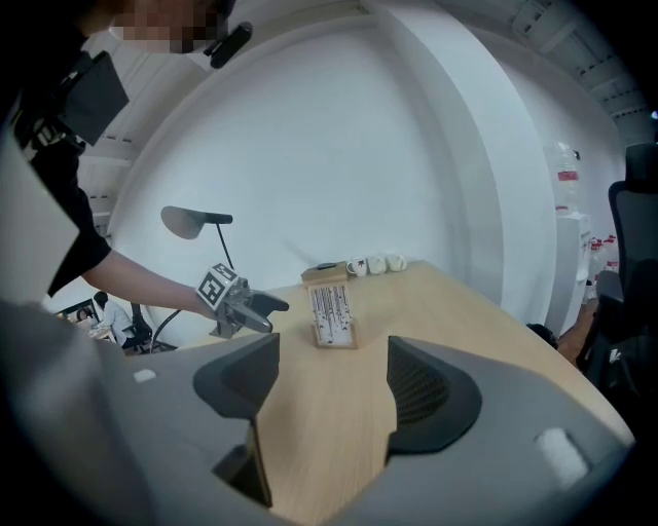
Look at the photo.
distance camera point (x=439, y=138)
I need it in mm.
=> 607
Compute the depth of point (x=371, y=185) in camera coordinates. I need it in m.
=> 0.735
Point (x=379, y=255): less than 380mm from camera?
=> No
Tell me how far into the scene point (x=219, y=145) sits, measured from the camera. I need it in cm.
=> 81.4
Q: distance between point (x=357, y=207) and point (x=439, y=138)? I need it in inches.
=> 24.2
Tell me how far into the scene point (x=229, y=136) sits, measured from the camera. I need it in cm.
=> 78.8
